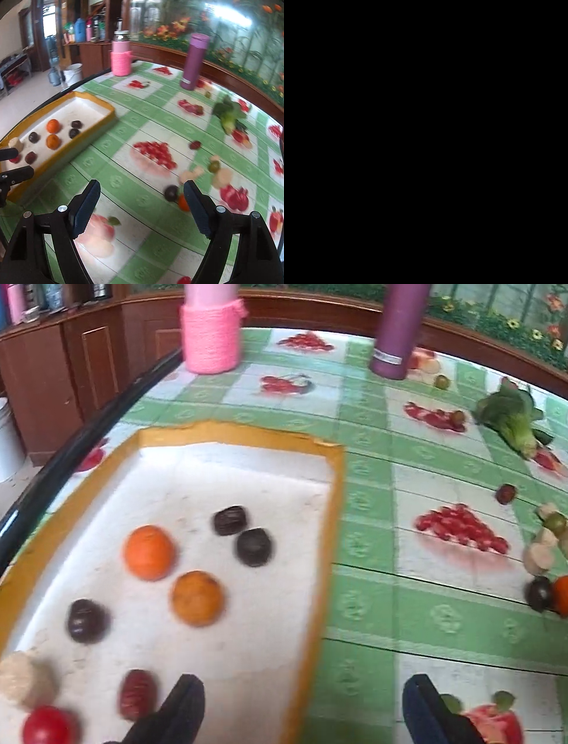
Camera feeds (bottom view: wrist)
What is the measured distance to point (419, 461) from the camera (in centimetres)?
34.6

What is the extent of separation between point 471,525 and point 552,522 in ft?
0.336

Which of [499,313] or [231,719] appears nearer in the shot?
[231,719]

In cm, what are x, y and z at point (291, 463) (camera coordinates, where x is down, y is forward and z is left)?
(-4.1, 29.1, -0.6)

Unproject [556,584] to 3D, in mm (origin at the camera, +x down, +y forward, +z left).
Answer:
(47, 228, -223)

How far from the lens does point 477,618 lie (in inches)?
8.66

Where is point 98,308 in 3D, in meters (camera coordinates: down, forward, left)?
(-0.809, 1.059, 0.686)

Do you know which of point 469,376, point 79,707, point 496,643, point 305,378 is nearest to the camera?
point 79,707

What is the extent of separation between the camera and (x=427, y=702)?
3.24 inches

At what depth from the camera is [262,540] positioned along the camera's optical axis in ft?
0.750

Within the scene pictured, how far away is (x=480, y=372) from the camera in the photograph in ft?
1.772

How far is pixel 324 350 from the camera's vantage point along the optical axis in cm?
56.6

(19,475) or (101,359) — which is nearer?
(101,359)

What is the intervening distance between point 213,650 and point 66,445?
0.927ft

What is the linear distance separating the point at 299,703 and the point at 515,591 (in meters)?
0.211

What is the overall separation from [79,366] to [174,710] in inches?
58.85

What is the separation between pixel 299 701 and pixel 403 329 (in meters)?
0.500

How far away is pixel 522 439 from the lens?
38.7 centimetres

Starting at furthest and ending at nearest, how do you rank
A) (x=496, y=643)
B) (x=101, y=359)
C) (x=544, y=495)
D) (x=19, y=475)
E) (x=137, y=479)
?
(x=19, y=475) → (x=101, y=359) → (x=544, y=495) → (x=137, y=479) → (x=496, y=643)

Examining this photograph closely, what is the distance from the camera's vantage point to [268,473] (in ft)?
0.992

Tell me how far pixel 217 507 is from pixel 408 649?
171 mm

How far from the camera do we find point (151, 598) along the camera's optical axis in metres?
0.212

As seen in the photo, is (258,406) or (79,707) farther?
(258,406)
